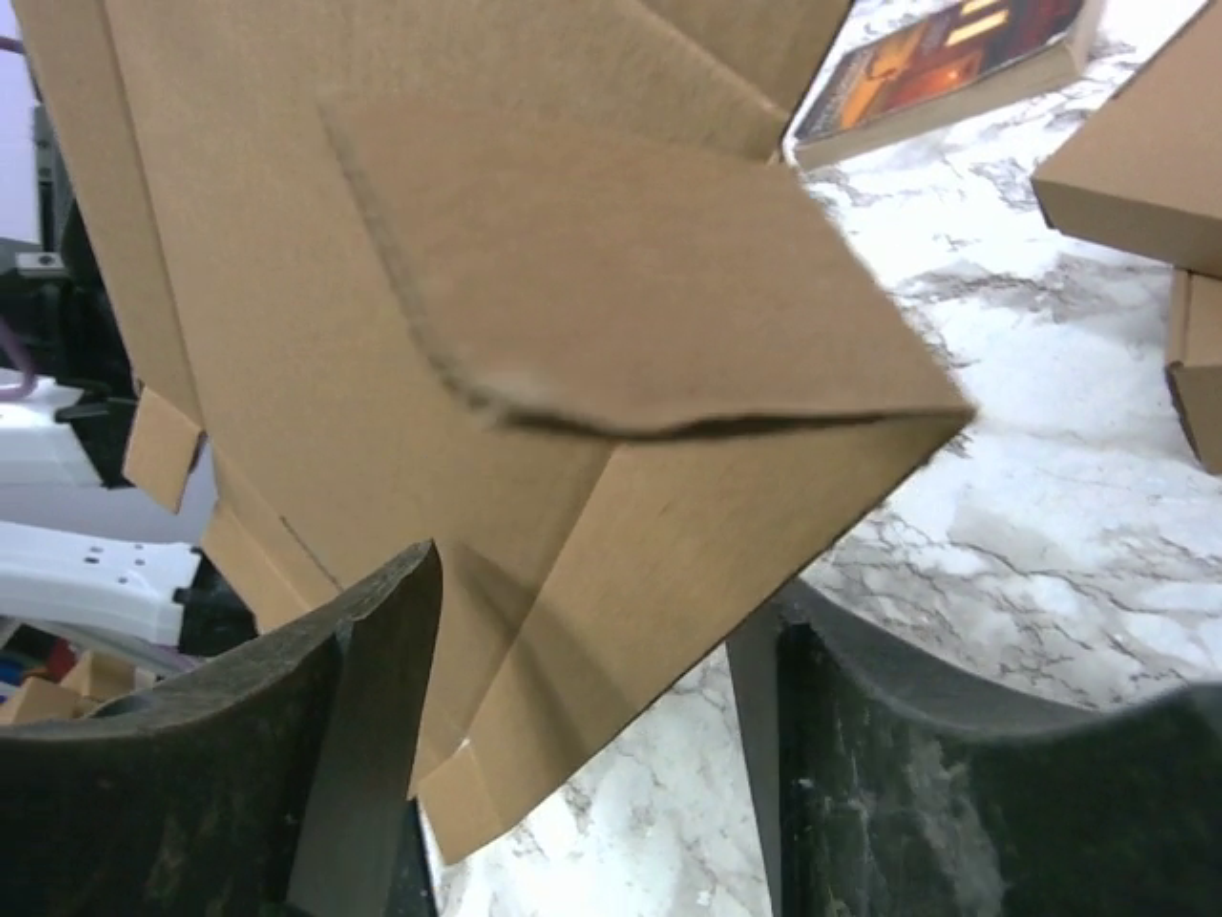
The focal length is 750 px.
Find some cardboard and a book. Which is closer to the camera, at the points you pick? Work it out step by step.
Cardboard: at (1194, 335), depth ~ 25.1 cm
Book: at (978, 56), depth ~ 49.2 cm
Compare the depths: 25.1 < 49.2
Answer: cardboard
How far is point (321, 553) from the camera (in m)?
0.22
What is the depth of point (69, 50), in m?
0.18
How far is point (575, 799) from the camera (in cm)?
40.0
